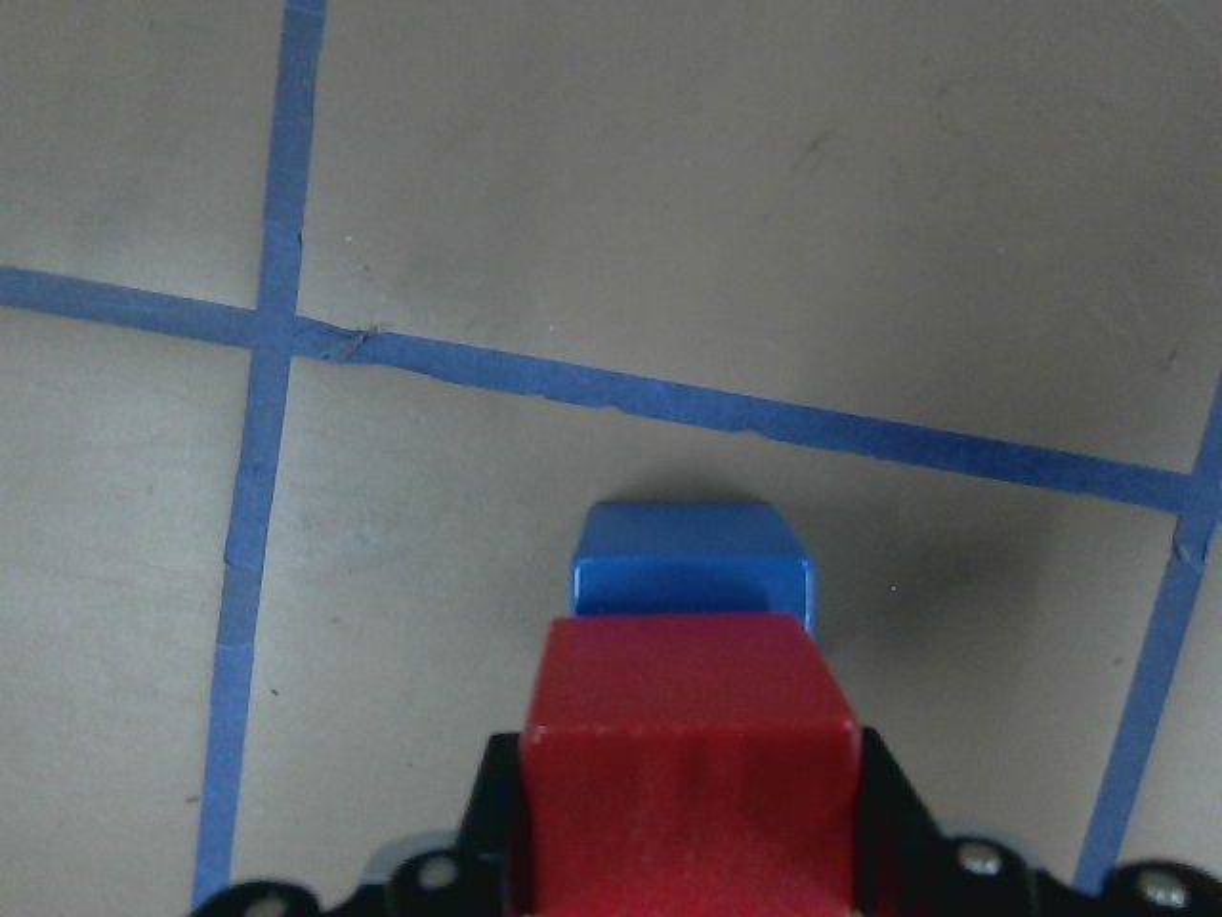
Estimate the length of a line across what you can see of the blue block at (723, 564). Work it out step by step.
True span ≈ 4.9 cm
Edges: (575, 551), (814, 572)
Span in the image = √((814 - 575)² + (572 - 551)²) = 240 px
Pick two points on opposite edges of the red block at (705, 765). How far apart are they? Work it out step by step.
True span ≈ 4.9 cm
Edges: (524, 765), (858, 765)
Span in the image = 858 - 524 = 334 px
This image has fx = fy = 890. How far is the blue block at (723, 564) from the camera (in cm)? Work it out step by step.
Depth = focal length · true span / span in the image = 890 · 4.9 / 240 = 18.2 cm
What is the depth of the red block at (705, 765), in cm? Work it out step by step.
Depth = focal length · true span / span in the image = 890 · 4.9 / 334 = 13.1 cm
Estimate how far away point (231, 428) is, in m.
0.23
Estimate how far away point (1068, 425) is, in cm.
22.0
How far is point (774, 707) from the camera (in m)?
0.13
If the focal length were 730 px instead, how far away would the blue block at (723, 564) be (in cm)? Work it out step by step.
Depth = focal length · true span / span in the image = 730 · 4.9 / 240 = 14.9 cm
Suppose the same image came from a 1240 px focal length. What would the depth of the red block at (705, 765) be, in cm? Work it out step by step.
Depth = focal length · true span / span in the image = 1240 · 4.9 / 334 = 18.2 cm
